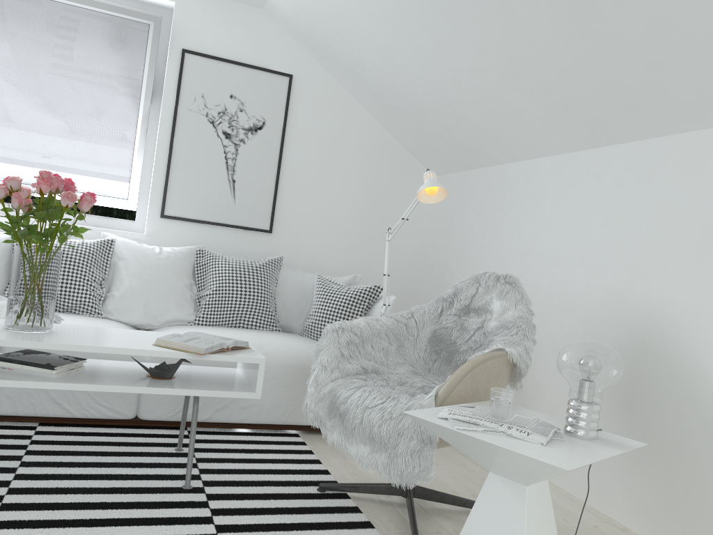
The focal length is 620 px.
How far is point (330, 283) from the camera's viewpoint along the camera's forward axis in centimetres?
359

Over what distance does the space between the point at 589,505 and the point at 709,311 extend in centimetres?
103

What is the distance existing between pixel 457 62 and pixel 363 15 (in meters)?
0.61

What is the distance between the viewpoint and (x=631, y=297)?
2650mm

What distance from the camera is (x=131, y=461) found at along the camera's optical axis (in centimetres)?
251

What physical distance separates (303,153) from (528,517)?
9.91 ft

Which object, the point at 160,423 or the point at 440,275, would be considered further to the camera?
the point at 440,275

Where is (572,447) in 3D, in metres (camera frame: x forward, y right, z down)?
(1.65, 0.57, 0.48)

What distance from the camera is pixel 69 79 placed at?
3.82 metres

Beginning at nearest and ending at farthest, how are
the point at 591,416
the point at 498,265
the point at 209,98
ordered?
the point at 591,416 → the point at 498,265 → the point at 209,98

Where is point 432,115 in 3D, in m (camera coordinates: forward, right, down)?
(3.76, 0.46, -0.93)

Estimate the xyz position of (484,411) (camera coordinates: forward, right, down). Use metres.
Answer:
(1.86, 0.38, 0.43)

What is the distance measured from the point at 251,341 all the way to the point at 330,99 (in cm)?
190

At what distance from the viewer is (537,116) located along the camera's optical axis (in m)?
3.07

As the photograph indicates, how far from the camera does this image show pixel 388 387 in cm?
227

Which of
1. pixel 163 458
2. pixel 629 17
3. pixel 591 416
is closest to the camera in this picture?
pixel 591 416

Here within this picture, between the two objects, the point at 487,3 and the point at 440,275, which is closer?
the point at 487,3

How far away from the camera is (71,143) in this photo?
13.2 feet

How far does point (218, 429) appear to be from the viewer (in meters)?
3.09

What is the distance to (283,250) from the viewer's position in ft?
13.8

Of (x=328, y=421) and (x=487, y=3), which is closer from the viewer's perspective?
(x=328, y=421)

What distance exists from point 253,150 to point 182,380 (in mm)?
2044

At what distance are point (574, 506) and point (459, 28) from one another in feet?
7.26
